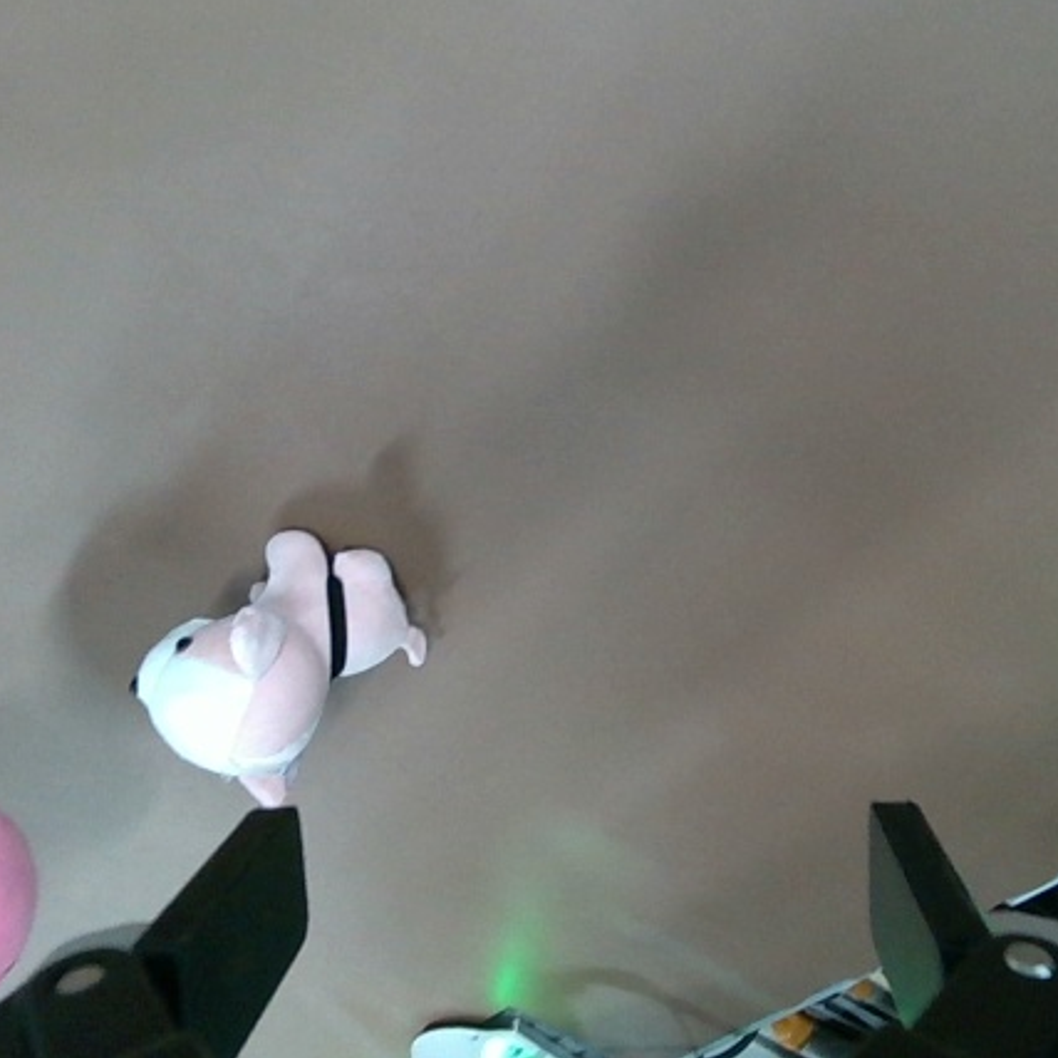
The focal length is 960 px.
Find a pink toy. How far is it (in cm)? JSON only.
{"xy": [234, 687], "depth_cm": 59.4}
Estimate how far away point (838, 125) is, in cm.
51.6
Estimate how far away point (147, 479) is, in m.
0.698
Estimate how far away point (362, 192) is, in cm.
56.1
